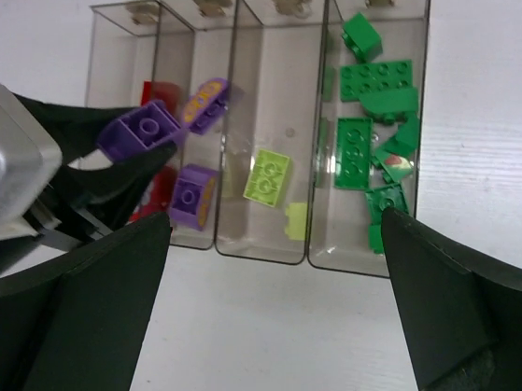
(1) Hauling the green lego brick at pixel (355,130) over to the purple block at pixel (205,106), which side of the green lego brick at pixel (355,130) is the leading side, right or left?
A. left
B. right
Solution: A. left
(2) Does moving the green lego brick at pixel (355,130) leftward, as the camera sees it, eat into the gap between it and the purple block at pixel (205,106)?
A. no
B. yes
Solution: B. yes
